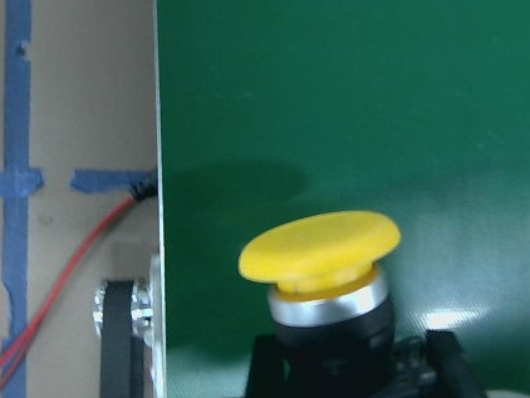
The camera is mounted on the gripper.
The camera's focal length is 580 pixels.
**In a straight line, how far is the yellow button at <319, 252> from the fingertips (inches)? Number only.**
1.8

